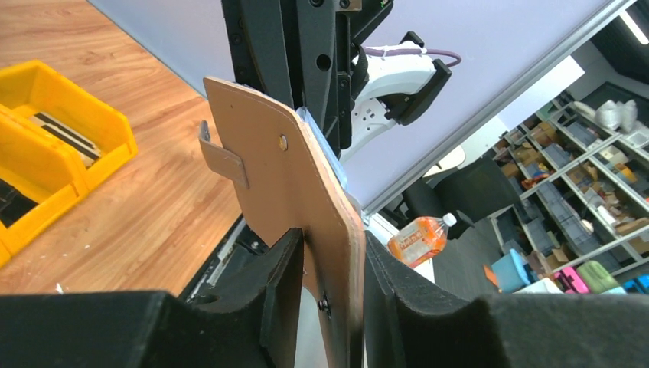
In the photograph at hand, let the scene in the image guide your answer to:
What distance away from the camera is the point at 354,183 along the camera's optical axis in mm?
967

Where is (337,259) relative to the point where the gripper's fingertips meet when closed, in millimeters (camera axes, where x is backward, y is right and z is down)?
(34, 3, 7)

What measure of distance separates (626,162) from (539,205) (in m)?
1.054

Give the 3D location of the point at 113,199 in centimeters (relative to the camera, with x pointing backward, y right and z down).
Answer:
(-50.6, -33.5, 1.9)

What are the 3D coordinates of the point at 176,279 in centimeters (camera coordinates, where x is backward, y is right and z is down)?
(-49.5, -23.2, 13.8)

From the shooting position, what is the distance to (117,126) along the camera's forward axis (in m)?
0.523

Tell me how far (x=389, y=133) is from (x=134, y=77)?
61.0 centimetres

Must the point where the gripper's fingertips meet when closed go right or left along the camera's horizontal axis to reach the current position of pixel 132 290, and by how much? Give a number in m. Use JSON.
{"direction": "left", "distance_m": 0.020}

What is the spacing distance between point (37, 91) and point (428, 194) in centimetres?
242.6

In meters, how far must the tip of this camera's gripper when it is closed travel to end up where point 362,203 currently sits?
0.854

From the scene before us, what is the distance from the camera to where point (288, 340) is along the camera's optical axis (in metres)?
0.094

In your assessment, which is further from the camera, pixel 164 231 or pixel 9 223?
pixel 164 231

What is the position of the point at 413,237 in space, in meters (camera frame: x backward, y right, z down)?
(-0.879, 0.221, 0.132)

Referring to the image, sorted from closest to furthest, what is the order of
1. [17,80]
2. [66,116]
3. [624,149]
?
[17,80] → [66,116] → [624,149]

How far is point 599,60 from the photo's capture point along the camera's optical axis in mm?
4904

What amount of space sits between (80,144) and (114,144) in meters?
0.047

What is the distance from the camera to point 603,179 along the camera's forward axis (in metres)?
4.083

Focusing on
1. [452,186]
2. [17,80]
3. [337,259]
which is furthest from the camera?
[452,186]

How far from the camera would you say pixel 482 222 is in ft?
15.589

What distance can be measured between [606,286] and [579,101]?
3304 mm

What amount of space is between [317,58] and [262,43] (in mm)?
29

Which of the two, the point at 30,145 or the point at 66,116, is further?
the point at 66,116

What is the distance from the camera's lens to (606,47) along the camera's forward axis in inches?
186.62

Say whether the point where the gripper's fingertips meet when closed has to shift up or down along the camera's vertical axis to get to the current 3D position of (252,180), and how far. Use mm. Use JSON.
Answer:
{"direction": "up", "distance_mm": 22}

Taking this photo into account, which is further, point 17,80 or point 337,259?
point 17,80

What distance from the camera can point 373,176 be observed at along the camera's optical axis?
945mm

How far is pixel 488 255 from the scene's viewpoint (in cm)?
401.0
